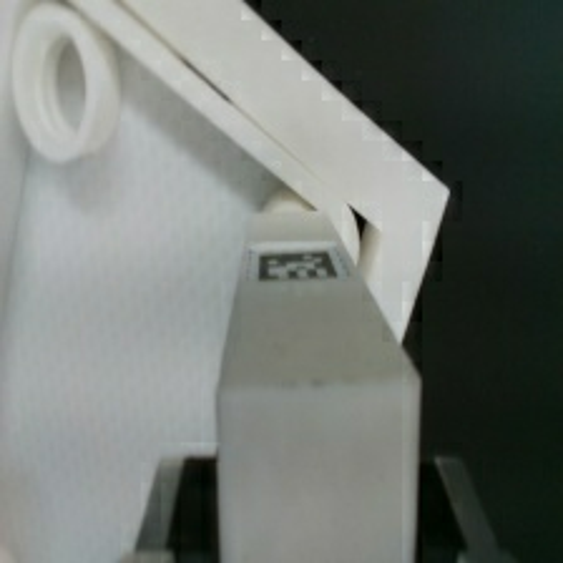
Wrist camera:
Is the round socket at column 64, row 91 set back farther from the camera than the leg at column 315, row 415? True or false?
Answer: true
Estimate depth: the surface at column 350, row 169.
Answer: 0.161m
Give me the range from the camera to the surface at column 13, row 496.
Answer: 0.210m
